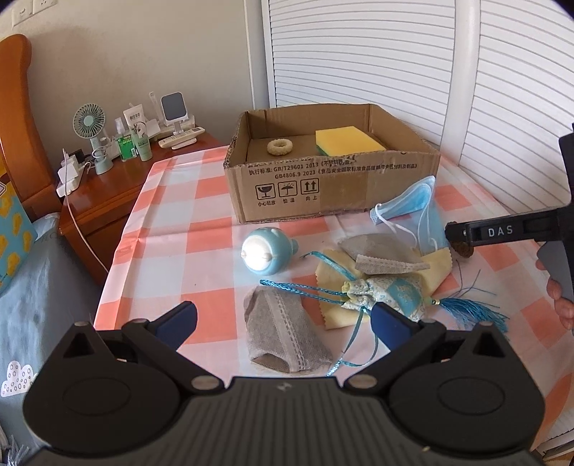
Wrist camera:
range to point (290,227):
31.2 cm
range to point (338,151):
34.5 cm
range to point (451,278):
23.6 cm
range to point (457,61):
32.9 cm
range to point (407,166):
27.6 cm
range to point (287,358):
18.1 cm
point (396,34) depth value:
43.1 cm
